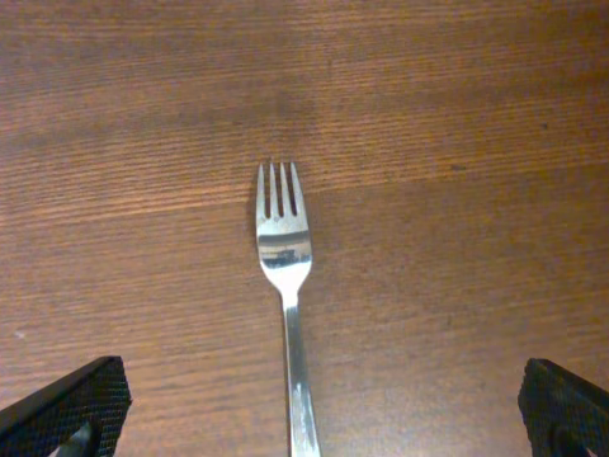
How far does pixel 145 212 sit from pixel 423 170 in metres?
0.150

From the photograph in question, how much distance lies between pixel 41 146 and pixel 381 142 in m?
0.180

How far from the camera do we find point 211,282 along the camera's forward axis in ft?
0.698

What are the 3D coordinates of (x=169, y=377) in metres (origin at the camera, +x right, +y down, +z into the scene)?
(-0.067, 0.074, 0.207)

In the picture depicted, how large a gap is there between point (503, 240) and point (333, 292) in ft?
0.322

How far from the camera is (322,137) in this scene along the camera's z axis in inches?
8.83

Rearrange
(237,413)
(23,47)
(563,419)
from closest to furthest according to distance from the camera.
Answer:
(563,419), (237,413), (23,47)

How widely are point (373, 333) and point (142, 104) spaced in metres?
0.173

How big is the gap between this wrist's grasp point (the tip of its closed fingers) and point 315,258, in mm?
123

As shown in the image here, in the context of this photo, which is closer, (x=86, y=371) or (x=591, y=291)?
(x=86, y=371)

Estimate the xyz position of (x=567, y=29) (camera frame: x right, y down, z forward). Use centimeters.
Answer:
(15.8, -11.9, 23.8)

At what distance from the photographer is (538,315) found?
0.713 ft

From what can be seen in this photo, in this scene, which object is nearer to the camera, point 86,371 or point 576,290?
point 86,371

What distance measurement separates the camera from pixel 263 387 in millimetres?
208

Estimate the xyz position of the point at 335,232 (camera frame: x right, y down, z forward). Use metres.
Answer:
(0.017, 0.002, 0.218)

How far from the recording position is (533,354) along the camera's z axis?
0.705ft

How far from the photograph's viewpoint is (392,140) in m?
0.225

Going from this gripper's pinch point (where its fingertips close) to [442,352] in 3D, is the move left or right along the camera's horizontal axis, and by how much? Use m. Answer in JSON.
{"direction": "right", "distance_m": 0.069}

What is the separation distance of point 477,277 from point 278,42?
0.171 m

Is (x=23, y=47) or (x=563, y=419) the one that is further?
(x=23, y=47)

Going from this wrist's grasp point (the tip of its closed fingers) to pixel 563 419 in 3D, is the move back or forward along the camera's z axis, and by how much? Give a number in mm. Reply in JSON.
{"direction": "back", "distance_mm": 19}

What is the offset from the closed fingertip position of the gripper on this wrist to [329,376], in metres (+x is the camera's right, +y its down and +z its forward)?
(0.009, 0.041, 0.115)

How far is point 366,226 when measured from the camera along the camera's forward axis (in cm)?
21.9

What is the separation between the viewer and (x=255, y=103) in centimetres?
22.6

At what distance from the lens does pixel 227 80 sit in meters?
0.228

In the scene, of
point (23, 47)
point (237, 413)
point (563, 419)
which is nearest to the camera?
point (563, 419)
